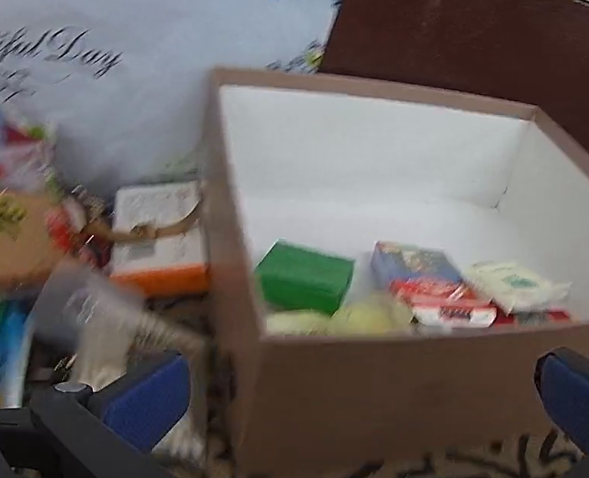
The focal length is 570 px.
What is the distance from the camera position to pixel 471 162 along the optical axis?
1.684 feet

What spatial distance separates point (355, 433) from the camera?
0.279m

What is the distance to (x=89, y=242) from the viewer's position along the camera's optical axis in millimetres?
371

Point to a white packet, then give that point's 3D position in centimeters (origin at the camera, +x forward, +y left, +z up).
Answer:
(514,285), at (37.7, -15.3, -3.3)

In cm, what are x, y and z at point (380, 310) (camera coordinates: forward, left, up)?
(38.2, -5.8, -4.9)

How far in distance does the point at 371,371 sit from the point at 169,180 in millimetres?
284

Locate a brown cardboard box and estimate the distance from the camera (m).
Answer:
(396,388), 0.257 m

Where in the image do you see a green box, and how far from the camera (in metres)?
[305, 275], 0.387 metres

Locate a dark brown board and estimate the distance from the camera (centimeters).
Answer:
[518,59], 47.2 centimeters

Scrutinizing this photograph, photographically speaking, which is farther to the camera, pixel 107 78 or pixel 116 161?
pixel 116 161

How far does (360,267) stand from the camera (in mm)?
445

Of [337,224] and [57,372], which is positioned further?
[337,224]

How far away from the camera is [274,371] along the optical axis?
0.230 m

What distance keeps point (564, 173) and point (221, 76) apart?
299 mm

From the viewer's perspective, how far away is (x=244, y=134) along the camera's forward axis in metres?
0.451

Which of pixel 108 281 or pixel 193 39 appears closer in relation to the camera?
pixel 108 281

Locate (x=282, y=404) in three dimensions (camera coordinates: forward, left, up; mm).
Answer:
(247, 6, -73)

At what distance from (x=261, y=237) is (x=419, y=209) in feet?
0.537

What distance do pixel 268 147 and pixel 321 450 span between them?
0.854ft

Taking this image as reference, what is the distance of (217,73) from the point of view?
0.412 m

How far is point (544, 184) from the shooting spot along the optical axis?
0.480 metres

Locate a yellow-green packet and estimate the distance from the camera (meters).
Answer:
(365, 317), 0.375 meters

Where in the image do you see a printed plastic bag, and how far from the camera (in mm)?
(12, 51), 370 mm
